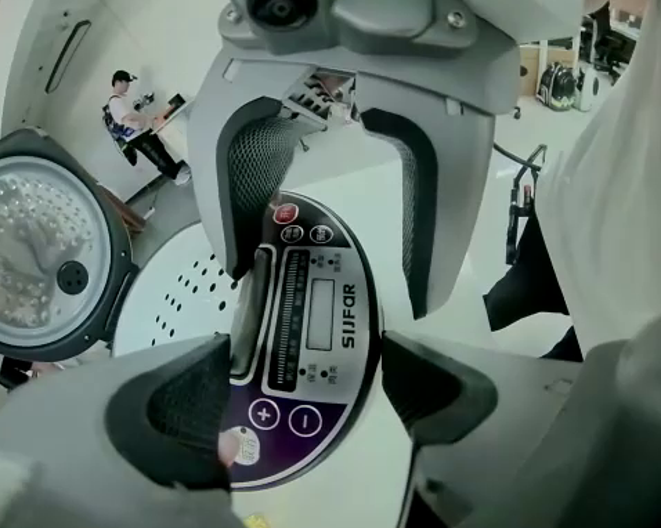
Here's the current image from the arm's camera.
### What's the length of the vector from the spot at pixel (x=144, y=130) to the control panel @ (x=306, y=315), in m? Number only.
3.298

### What's the length of the vector from the spot at pixel (x=304, y=268) to the spot at pixel (x=289, y=308), in m? Number only.
0.027

### What's the length of the vector from the spot at pixel (x=339, y=201) to the spot at pixel (x=181, y=308), in m? Number only.
0.361

### What's the length of the vector from the spot at pixel (x=340, y=72) to the spot at pixel (x=410, y=123), in m? Number only.
0.036

